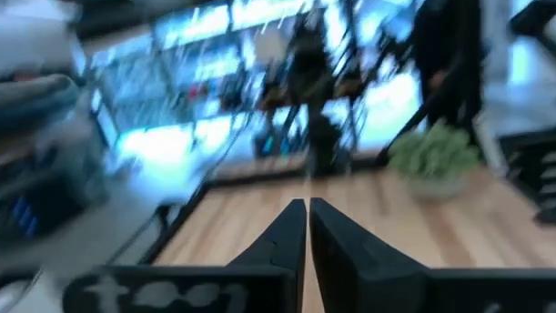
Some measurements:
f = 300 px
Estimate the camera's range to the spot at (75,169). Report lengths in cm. Approximately 322.9 cm.
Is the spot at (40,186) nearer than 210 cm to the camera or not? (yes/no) No.
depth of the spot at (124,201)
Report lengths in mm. I'd say 3264 mm.
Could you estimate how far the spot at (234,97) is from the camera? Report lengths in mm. Its depth is about 3824 mm.
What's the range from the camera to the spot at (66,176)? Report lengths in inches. I'd estimate 123.8 in.
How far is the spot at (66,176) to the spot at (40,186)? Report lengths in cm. About 25.2 cm apart.
